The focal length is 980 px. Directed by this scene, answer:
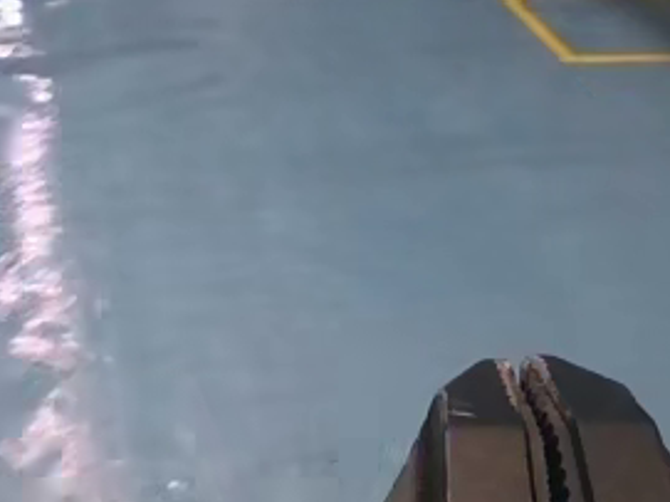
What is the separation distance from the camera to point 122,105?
1.791 feet

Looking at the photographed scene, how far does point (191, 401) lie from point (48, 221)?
135 mm

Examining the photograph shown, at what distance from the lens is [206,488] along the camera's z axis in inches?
13.07

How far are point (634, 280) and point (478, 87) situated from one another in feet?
0.654

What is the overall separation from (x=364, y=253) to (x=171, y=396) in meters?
0.126

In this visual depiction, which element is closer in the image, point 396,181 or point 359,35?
point 396,181

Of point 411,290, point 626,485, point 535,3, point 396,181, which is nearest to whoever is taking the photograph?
point 626,485

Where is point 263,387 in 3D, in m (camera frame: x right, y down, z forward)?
(-0.027, 0.052, 0.376)

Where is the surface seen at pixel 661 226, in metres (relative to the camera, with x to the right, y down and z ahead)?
(0.170, -0.013, 0.496)

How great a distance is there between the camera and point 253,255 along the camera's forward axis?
444 millimetres

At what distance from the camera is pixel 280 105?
1.847ft

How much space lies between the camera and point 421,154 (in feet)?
1.745

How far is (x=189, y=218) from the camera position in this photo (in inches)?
18.19

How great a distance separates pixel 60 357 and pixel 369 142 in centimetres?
22.4

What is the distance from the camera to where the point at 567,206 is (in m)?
0.502

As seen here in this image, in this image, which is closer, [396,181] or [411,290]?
[411,290]

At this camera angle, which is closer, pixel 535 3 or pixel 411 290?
pixel 411 290

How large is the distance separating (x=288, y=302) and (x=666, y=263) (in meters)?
0.189

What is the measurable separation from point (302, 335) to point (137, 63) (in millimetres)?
257

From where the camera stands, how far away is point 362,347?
1.308 ft

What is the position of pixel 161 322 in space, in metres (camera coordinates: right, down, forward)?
(-0.070, 0.029, 0.401)

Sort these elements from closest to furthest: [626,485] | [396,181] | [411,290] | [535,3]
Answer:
[626,485] → [411,290] → [396,181] → [535,3]

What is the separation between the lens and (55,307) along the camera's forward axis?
40.3cm
